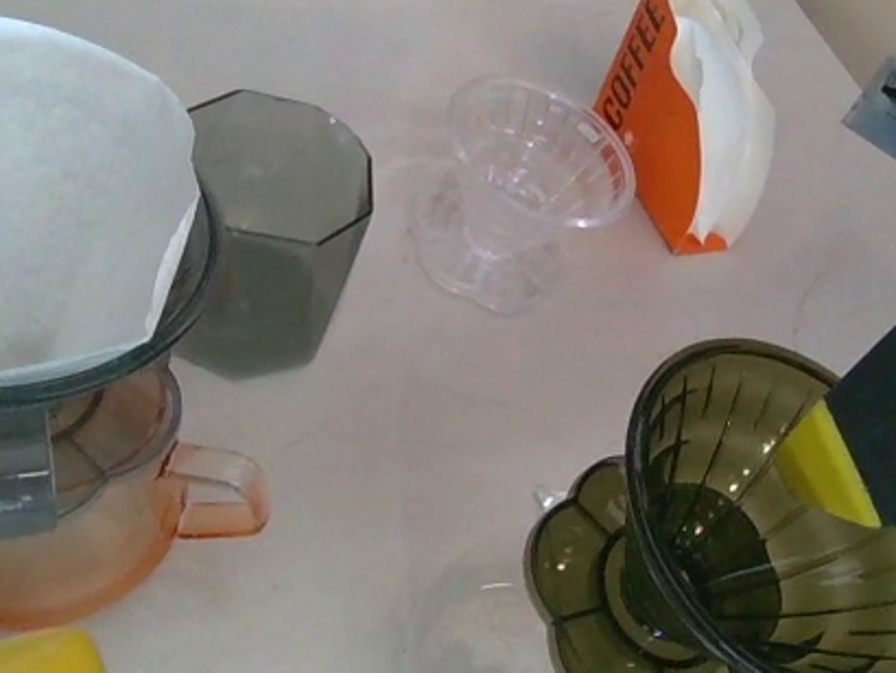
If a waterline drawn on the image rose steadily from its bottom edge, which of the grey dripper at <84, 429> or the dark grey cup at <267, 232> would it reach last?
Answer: The dark grey cup.
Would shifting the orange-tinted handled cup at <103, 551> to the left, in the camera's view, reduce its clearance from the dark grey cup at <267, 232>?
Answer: No.
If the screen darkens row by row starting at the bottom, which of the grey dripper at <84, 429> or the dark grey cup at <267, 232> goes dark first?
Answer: The grey dripper.
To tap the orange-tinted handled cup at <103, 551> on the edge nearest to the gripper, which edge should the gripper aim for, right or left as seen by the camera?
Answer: Right.
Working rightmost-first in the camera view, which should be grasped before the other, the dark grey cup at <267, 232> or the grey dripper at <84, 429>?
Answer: The dark grey cup.
